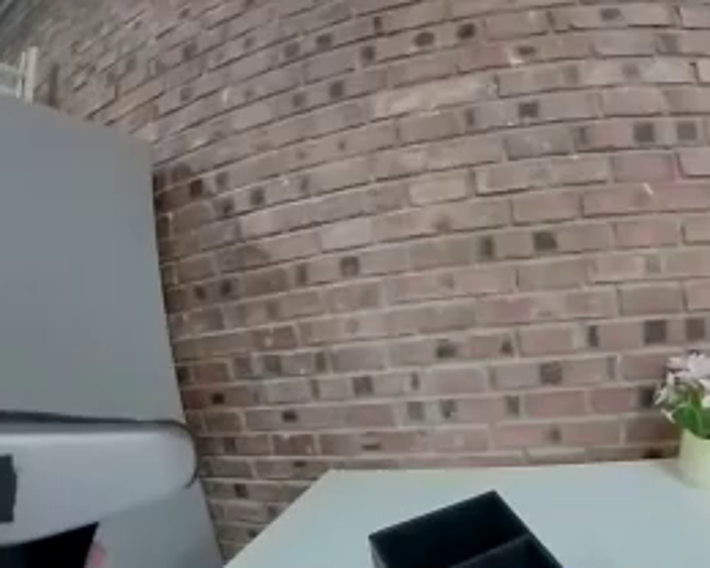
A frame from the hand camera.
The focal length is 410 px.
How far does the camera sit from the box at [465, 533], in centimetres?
31.4
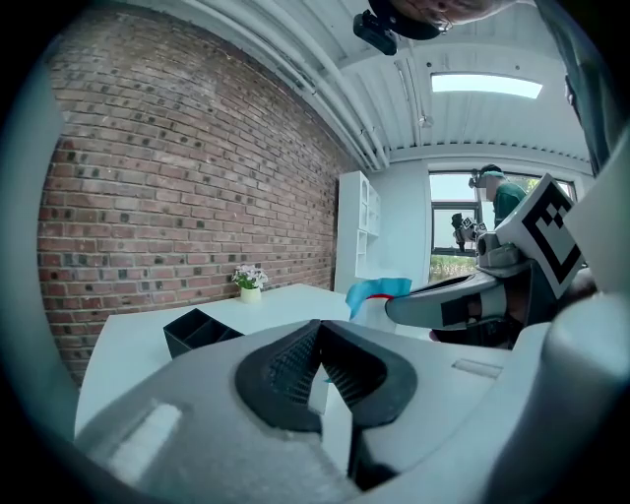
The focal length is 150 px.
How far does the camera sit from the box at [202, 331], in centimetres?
28.6
